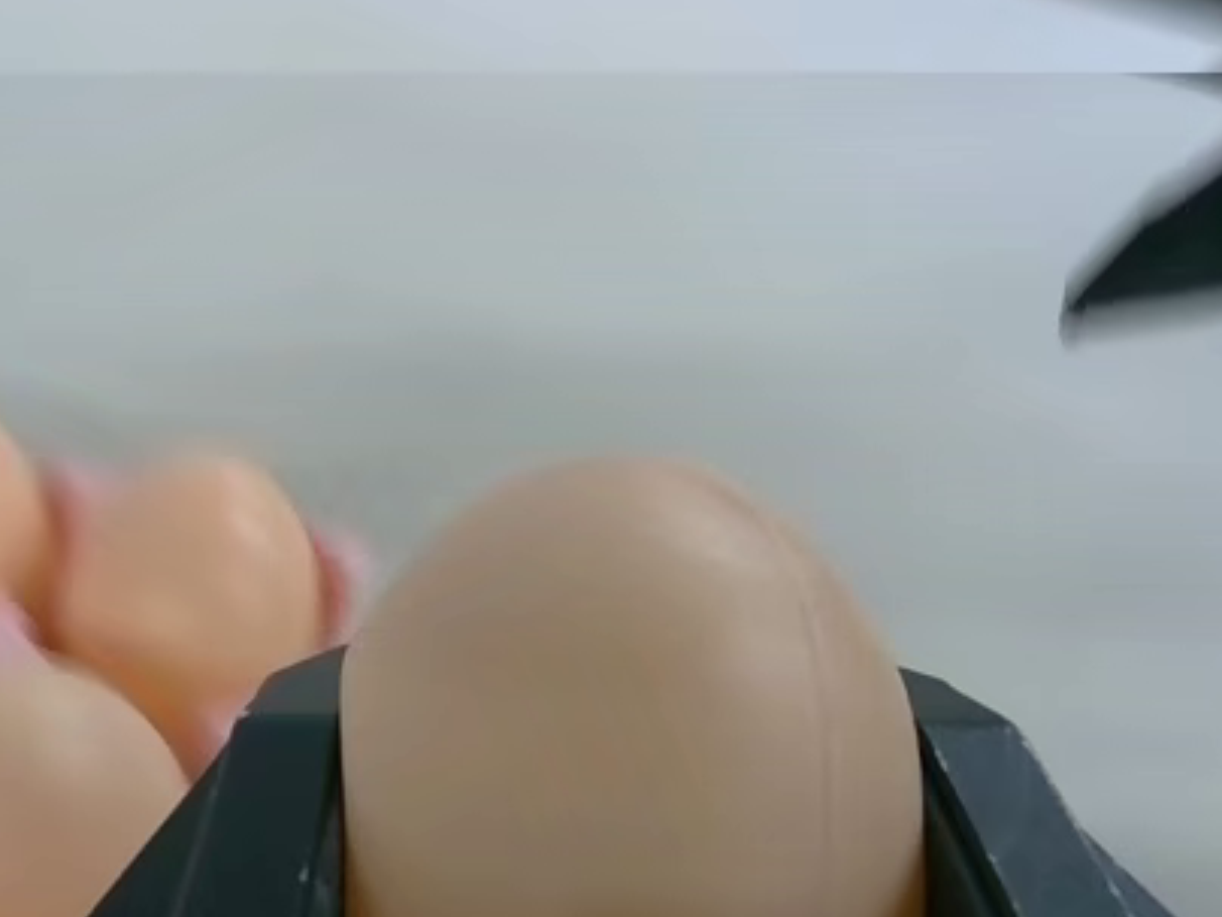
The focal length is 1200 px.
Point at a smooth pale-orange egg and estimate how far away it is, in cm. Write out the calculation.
Pixel: (633, 746)
Edge pixels: (349, 842), (921, 842)
Size in the image = 921 − 349 = 572 px
True size ≈ 3.3 cm
Depth = focal length × true size ÷ size in the image = 1200 × 3.3 ÷ 572 = 6.9 cm
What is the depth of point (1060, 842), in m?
0.07
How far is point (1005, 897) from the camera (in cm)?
6.2
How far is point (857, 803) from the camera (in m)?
0.07
